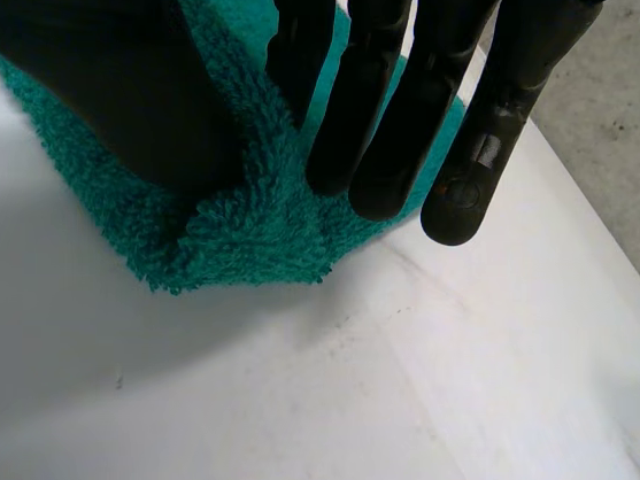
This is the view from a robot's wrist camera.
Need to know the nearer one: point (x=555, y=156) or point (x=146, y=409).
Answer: point (x=146, y=409)
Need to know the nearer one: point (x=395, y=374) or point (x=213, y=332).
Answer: point (x=213, y=332)
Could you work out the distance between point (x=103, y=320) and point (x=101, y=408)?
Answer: My estimate is 22 mm.
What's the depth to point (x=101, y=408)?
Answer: Estimated at 110 mm.
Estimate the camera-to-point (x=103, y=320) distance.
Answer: The depth is 119 mm.
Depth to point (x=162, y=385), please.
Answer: The camera is 120 mm from point (x=162, y=385).
